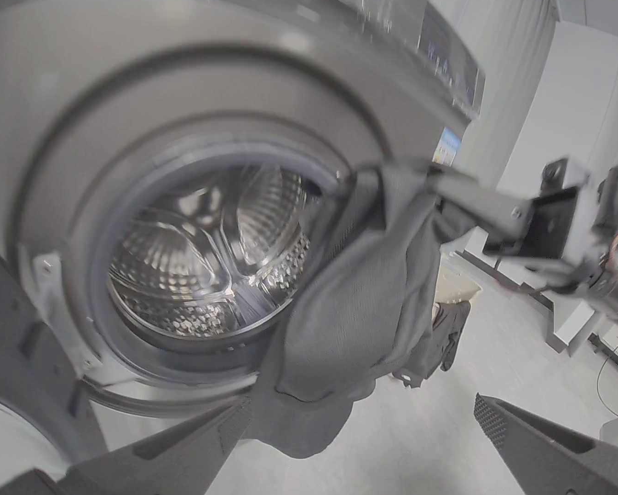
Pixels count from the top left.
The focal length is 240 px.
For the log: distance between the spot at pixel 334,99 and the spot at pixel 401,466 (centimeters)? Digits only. 77.9
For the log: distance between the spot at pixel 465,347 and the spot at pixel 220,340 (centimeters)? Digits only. 110.6
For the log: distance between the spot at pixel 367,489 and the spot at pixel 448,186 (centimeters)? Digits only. 66.5
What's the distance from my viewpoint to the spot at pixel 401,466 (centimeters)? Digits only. 43.5
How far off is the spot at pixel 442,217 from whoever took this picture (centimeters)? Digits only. 14.0
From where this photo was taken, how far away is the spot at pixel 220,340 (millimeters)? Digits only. 369
